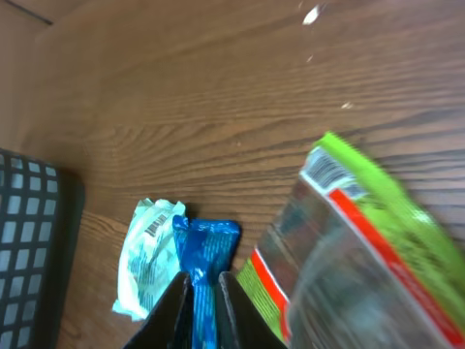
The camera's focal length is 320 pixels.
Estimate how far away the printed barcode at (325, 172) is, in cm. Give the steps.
True size ≈ 1.8 cm
Edges: (316, 183), (335, 161)
Size in pixels = √((335 - 316)² + (183 - 161)²) = 29 px
Distance from the camera = focal length · true size / size in pixels = 320 · 1.8 / 29 = 19.9 cm
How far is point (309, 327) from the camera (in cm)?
15.9
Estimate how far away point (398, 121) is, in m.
0.199
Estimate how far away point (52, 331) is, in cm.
45.0
